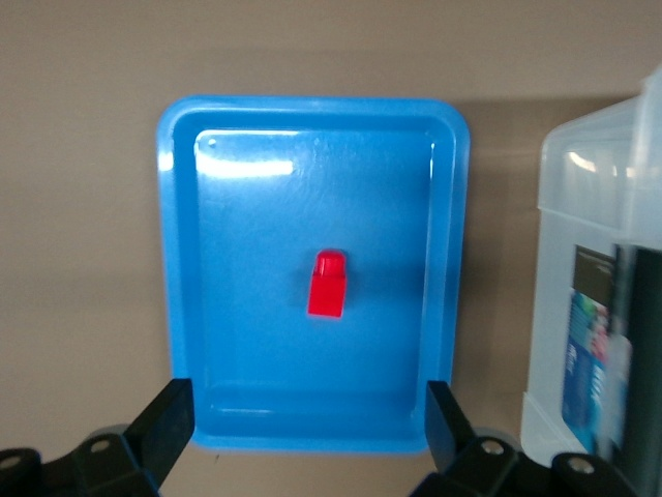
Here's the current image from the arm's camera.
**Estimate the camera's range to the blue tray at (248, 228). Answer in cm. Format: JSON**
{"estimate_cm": 37.8}

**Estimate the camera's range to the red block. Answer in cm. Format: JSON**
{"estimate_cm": 35.4}

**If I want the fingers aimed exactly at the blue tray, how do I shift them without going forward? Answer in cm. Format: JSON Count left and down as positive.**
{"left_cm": 7.1, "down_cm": -6.6}

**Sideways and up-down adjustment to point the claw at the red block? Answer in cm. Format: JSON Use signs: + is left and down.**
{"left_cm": -0.6, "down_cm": -1.7}

